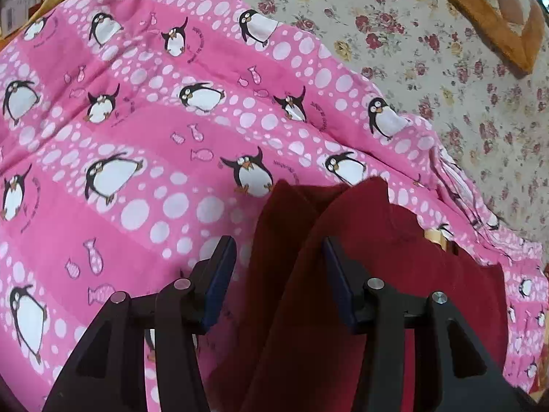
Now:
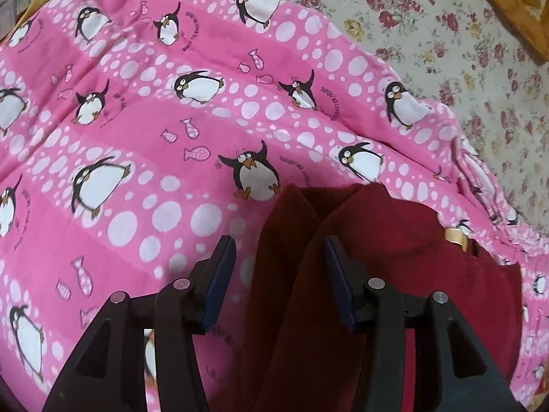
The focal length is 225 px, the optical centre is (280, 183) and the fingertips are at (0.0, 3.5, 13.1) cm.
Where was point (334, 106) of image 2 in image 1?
[322, 119]
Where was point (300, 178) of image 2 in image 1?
[291, 180]
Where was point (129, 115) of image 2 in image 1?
[139, 117]
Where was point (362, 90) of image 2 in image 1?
[347, 105]
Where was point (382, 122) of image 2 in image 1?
[365, 134]
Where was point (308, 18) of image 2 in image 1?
[303, 39]
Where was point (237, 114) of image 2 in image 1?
[236, 123]
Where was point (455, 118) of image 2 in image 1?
[433, 130]
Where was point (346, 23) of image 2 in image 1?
[336, 44]
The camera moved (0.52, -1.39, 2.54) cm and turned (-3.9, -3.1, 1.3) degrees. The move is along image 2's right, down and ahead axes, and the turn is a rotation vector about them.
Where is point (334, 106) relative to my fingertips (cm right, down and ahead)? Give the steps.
Match in image 1: (322, 119)
Lens distortion: small
Corrected for the turn = (322, 119) rotated by (3.9, 3.1, -1.3) degrees = (334, 100)
Disparity in y = 100 − 106 = -6 px, too small to triangulate
Depth ≈ 22.9 cm
Right of the camera ≈ 5.9 cm
Down from the camera ≈ -8.3 cm
From the fingertips = (right, down, depth) − fingertips = (5.9, -8.3, 22.9) − (0.0, 3.5, 13.1) = (5.9, -11.8, 9.8) cm
Would closing now pinch that exact spot? no
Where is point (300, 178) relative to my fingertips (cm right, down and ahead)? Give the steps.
Match in image 1: (291, 180)
Lens distortion: small
Corrected for the turn = (291, 180) rotated by (3.9, 3.1, -1.3) degrees = (303, 164)
Disparity in y = 164 − 178 = -14 px
Pixels from centre = 164 − 183 = -19 px
Depth = (focal length × move down − pixels from centre × move ahead) ÷ disparity = (225 × (-1.39) − (-19) × 2.54) ÷ (-14) = (-312.75 − (-48.26)) ÷ (-14) = -264.49 ÷ (-14) = 18.9 cm
Right of the camera = (x − centre x) × depth ÷ focal length = (300 − 280) × 18.9 ÷ 225 = 1.7 cm
Down from the camera = (y − centre y) × depth ÷ focal length = (178 − 183) × 18.9 ÷ 225 = -0.4 cm
From the fingertips = (right, down, depth) − fingertips = (1.7, -0.4, 18.9) − (0.0, 3.5, 13.1) = (1.7, -3.9, 5.8) cm
Would closing now pinch that exact spot? no
